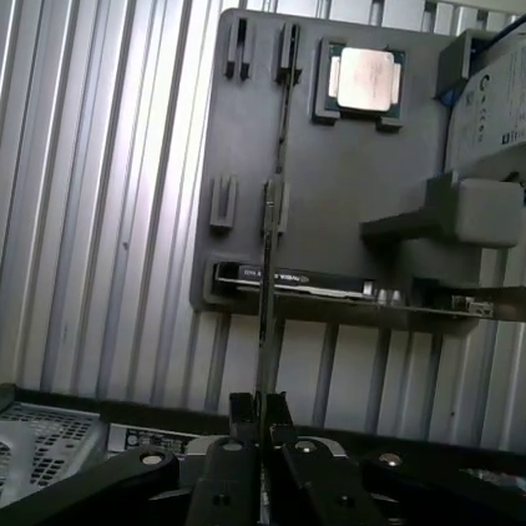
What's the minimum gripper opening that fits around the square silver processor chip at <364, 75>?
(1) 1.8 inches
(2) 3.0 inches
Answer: 1
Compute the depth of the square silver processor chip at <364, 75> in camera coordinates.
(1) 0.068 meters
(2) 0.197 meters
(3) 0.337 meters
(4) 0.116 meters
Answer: 3
